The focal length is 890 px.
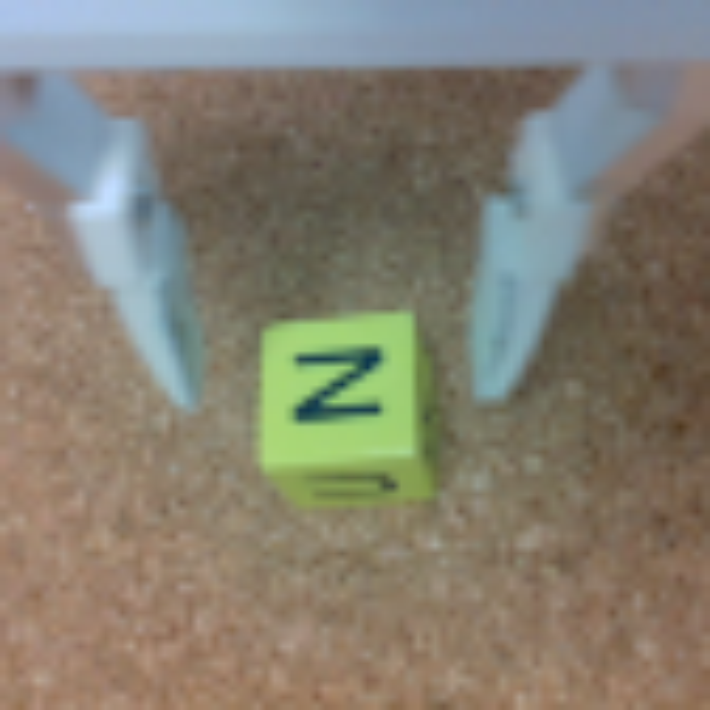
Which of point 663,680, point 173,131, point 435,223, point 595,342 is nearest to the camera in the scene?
point 663,680

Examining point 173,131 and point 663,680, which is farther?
point 173,131

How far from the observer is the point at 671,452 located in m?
0.208

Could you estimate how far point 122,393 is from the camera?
24.6 cm

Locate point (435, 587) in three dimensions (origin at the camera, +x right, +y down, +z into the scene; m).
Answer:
(0.017, 0.054, 0.207)

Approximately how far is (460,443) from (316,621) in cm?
5.5

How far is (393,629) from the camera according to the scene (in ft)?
0.674

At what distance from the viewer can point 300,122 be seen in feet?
0.890

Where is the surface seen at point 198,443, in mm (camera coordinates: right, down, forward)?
(-44, 23, 235)

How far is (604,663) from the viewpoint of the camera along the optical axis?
0.193 meters

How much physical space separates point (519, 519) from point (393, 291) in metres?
0.070

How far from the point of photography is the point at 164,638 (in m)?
0.216

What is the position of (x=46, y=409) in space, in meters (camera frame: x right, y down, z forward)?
(-0.088, 0.015, 0.249)

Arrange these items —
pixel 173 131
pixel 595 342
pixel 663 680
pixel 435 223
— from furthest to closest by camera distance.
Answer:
1. pixel 173 131
2. pixel 435 223
3. pixel 595 342
4. pixel 663 680

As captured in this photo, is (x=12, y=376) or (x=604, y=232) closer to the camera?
(x=604, y=232)

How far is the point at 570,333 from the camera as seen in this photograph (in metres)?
0.225

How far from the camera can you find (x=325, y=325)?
199 mm

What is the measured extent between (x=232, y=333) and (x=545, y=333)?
8.5cm

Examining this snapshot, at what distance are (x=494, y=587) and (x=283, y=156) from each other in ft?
0.461

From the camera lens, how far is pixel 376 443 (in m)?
0.187

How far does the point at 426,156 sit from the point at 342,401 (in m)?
0.096

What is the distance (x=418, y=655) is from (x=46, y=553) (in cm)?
10.0

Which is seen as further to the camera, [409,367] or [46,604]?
[46,604]
